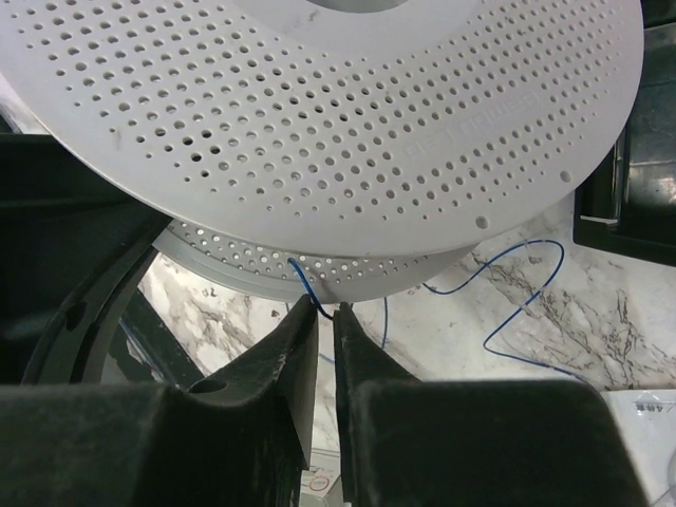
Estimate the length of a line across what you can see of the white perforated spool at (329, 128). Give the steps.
Actual size ≈ 15.9 cm
Endpoints: (49, 128), (621, 128)
Apparent size = 621 - 49 = 572 px
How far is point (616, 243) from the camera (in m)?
0.199
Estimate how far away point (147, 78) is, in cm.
10.3
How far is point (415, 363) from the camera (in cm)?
32.5
